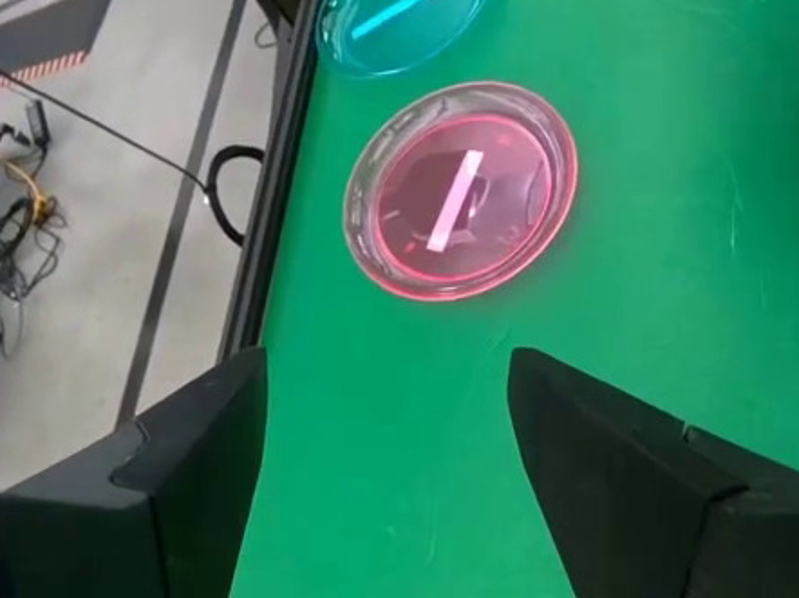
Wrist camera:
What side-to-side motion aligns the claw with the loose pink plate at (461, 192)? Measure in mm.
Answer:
67 right
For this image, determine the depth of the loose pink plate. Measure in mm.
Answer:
384
